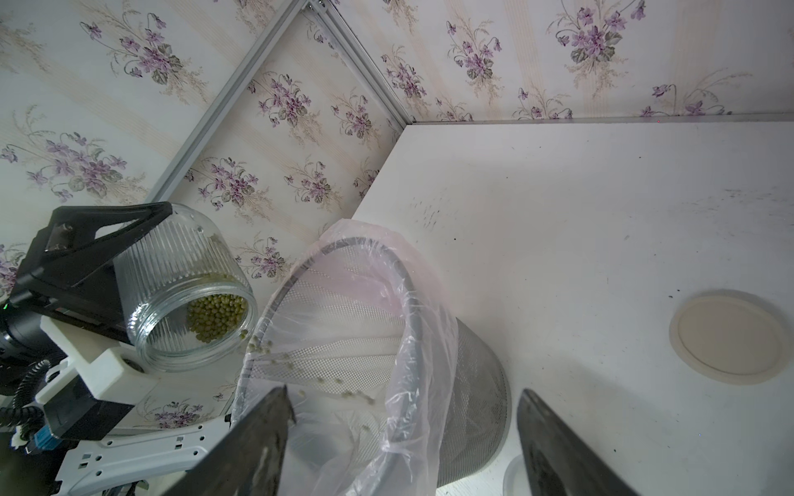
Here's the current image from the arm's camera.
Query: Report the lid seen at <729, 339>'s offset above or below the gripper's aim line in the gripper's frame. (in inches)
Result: down 4.8 inches
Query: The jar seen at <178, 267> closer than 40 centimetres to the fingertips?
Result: yep
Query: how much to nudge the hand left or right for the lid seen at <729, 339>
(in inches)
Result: right 13.4 inches
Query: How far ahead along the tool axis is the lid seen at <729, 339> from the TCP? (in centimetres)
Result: 15.8 centimetres
